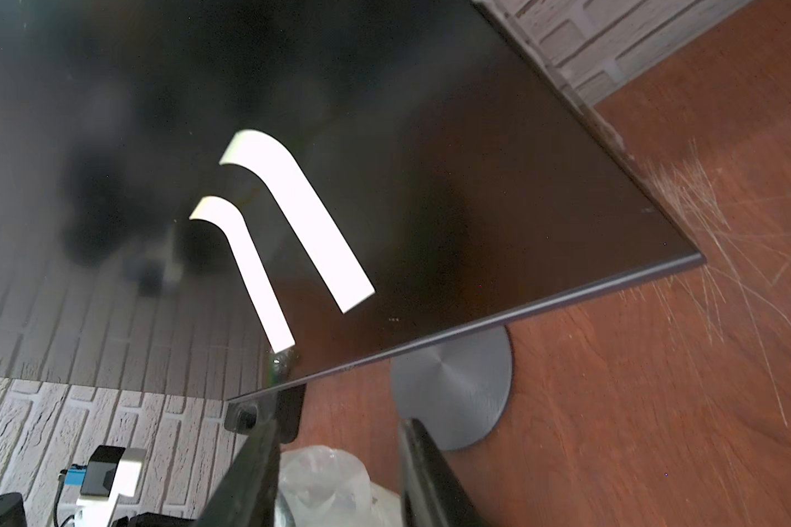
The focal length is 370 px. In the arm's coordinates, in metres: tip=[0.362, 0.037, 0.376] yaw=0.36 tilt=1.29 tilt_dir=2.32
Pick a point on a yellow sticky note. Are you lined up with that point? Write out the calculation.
Yellow sticky note: at (248, 270)
Going straight down, the gripper lands at: (742, 501)
Error right in the image ≈ -0.057 m
Error up in the image ≈ 0.070 m
Image right, in the arm's axes = (cos(yaw), sin(yaw)) = (cos(0.36), sin(0.36)) = (0.936, 0.352)
Image up, in the arm's axes = (-sin(yaw), cos(yaw)) = (-0.352, 0.936)
Move = error right · image right + error up · image up = -0.057 · (0.936, 0.352) + 0.070 · (-0.352, 0.936) = (-0.078, 0.045) m
Target = tip + move = (0.362, 0.037) + (-0.078, 0.045) = (0.284, 0.082) m
Distance to move = √((-0.078)² + 0.045²) = 0.090 m
Lined up (within 0.02 m)? 0.090 ≥ 0.02, so no
